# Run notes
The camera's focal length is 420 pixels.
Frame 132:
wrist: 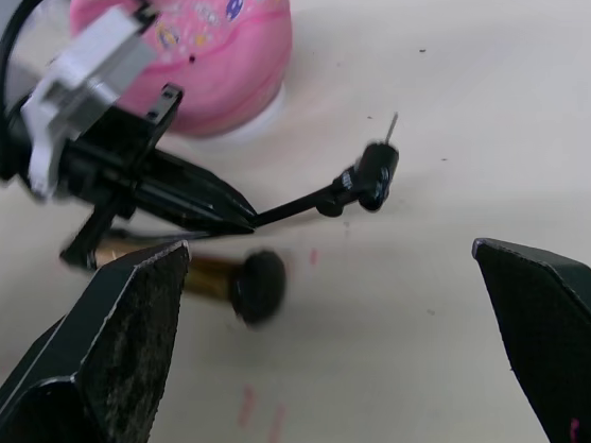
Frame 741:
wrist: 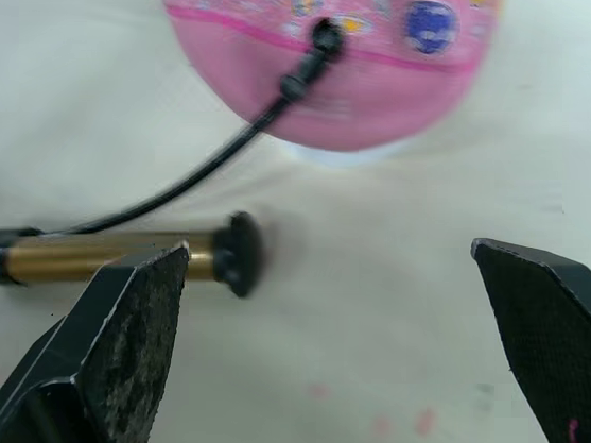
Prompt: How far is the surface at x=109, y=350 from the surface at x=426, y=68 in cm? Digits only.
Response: 18.6

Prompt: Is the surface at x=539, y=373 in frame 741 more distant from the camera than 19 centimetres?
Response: No

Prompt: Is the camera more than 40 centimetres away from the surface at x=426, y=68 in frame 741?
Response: No

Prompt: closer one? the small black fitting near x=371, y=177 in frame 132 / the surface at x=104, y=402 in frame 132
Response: surface at x=104, y=402 in frame 132

